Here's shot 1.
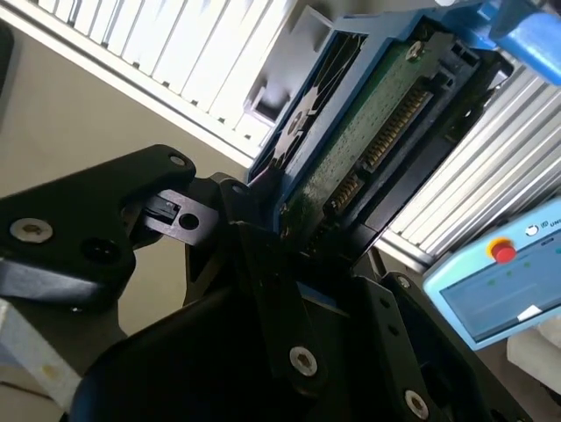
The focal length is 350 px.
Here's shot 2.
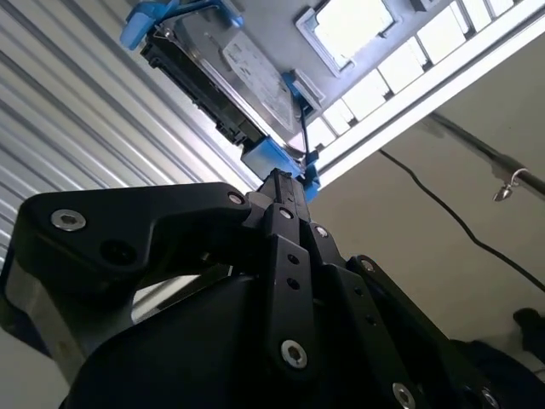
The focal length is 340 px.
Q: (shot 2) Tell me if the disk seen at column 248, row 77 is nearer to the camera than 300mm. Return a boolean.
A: True
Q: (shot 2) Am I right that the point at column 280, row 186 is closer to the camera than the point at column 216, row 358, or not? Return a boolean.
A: False
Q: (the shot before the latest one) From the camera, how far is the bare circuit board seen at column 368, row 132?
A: About 104mm
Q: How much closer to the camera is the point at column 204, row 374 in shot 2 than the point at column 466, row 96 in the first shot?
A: 29mm
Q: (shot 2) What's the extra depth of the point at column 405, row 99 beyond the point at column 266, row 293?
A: About 236mm
